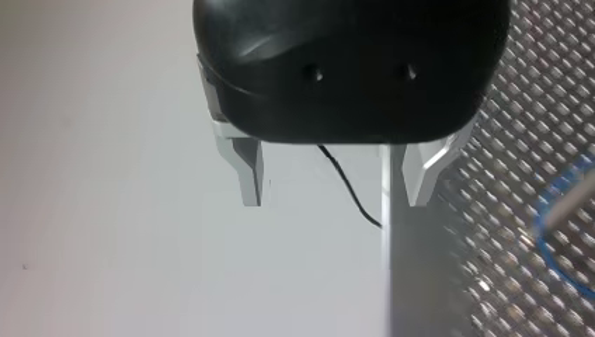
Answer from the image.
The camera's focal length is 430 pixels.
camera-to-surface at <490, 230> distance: 34.5 cm
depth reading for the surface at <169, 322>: 34.8 cm
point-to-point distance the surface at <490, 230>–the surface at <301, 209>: 15.7 cm
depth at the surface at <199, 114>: 44.1 cm
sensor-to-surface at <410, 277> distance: 33.7 cm
